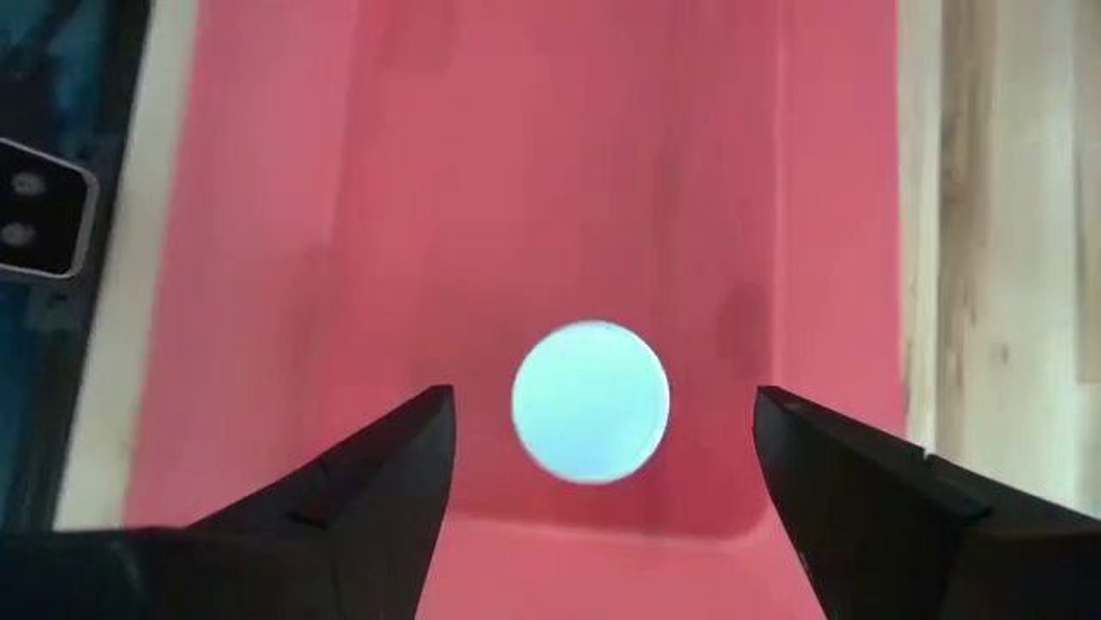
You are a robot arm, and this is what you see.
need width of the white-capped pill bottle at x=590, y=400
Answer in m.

0.035 m.

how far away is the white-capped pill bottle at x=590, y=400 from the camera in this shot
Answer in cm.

12.7 cm.

